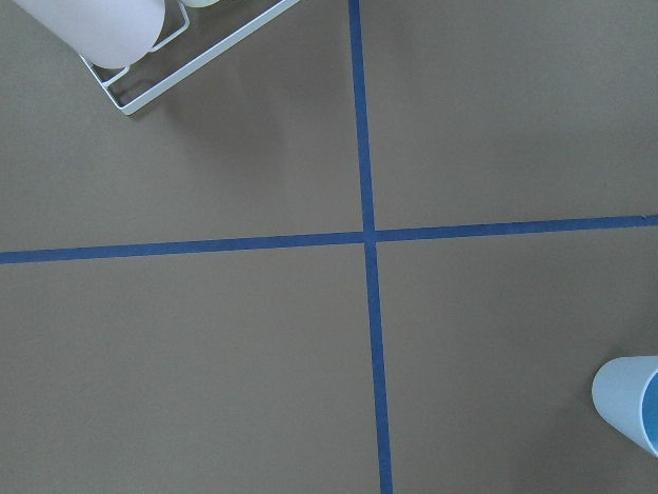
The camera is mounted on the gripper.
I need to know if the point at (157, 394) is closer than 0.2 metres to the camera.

No

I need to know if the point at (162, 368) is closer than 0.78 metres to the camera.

Yes

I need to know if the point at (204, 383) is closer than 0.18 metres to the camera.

No

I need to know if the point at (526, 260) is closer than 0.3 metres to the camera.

No

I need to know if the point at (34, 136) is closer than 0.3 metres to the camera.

No

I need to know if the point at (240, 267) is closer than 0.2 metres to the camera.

No

